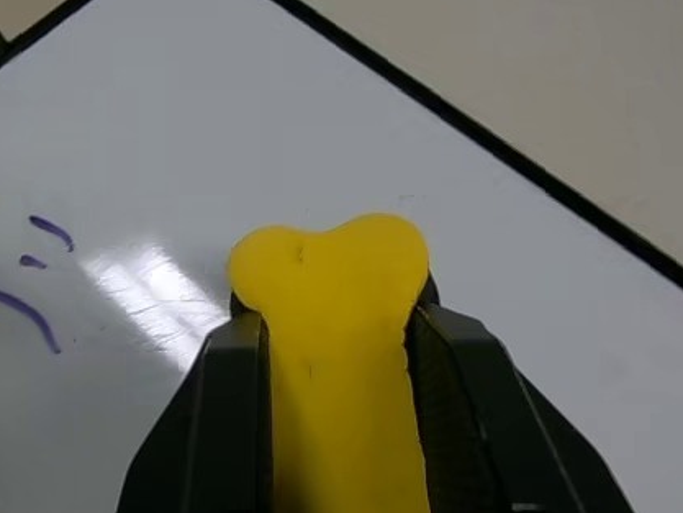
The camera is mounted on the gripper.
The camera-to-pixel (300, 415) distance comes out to 9.6 cm.
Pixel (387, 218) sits 11.2 cm from the camera.
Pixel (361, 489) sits 9.2 cm from the camera.
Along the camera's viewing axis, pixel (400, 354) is 10.0 cm out.
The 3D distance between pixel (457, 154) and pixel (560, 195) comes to 2.7 cm.
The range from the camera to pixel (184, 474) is 6.4 cm.
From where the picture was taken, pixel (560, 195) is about 16.3 cm away.
